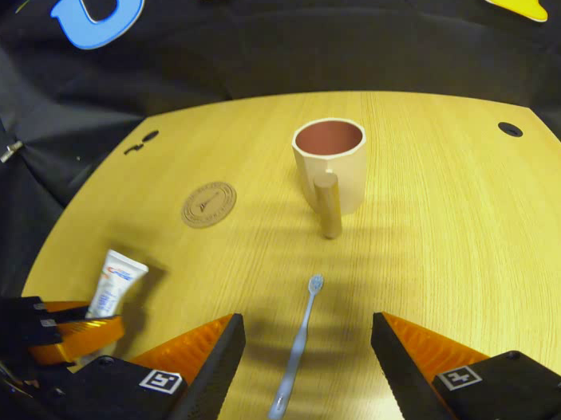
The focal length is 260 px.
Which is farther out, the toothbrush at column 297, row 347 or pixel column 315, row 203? pixel column 315, row 203
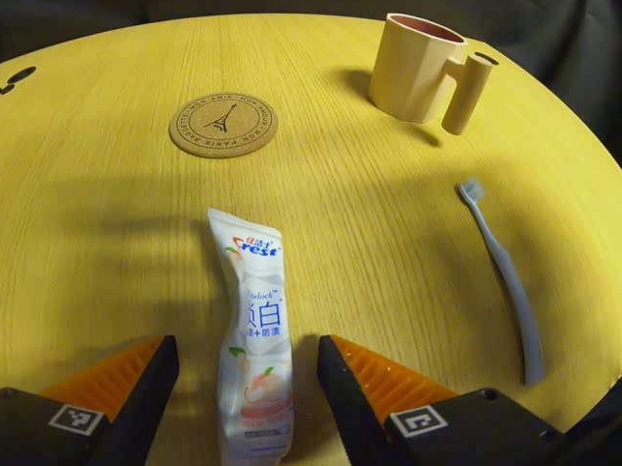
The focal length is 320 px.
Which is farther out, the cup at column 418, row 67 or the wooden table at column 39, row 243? the cup
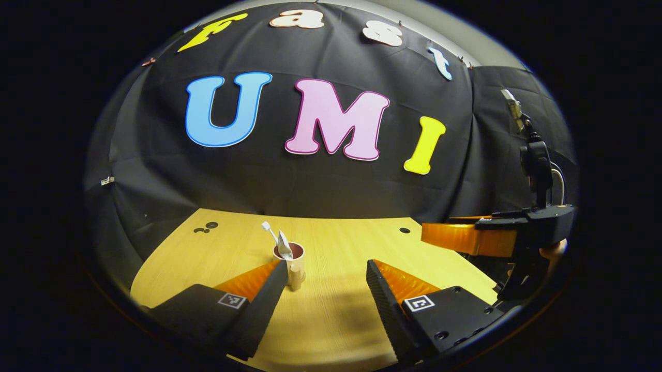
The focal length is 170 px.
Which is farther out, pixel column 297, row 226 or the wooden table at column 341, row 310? pixel column 297, row 226
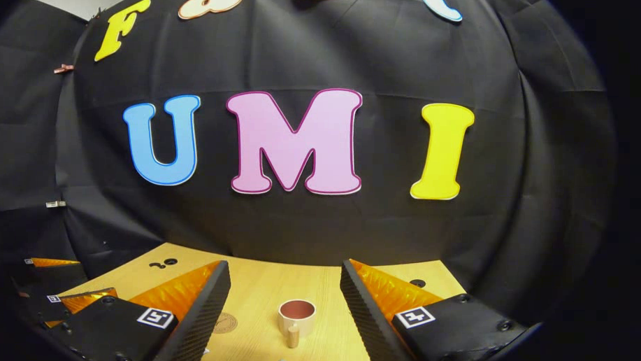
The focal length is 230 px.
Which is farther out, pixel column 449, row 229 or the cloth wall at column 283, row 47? pixel column 449, row 229
